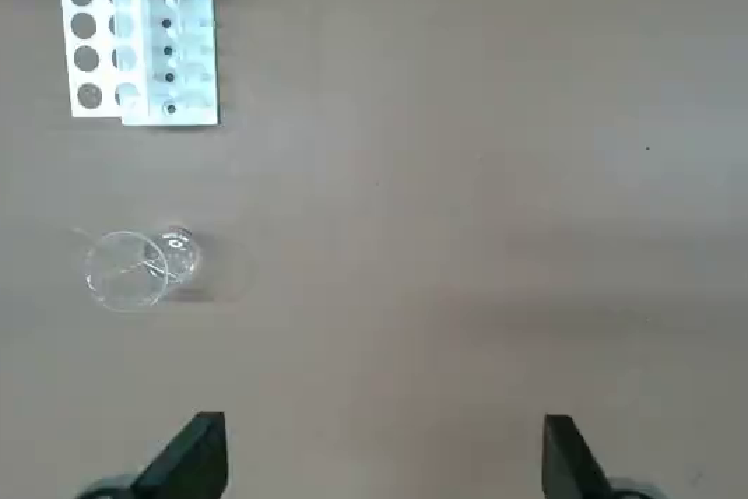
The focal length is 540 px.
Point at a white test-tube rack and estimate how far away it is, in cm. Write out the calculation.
Location: (141, 16)
Edge pixels: (63, 18), (214, 10)
Apparent size = √((214 - 63)² + (18 - 10)²) = 151 px
Actual size ≈ 14.2 cm
Distance = focal length · actual size / apparent size = 540 · 14.2 / 151 = 50.8 cm
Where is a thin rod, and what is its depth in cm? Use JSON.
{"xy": [161, 271], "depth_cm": 59.8}
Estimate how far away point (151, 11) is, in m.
0.55
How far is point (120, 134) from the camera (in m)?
0.58
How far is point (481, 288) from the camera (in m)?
0.61
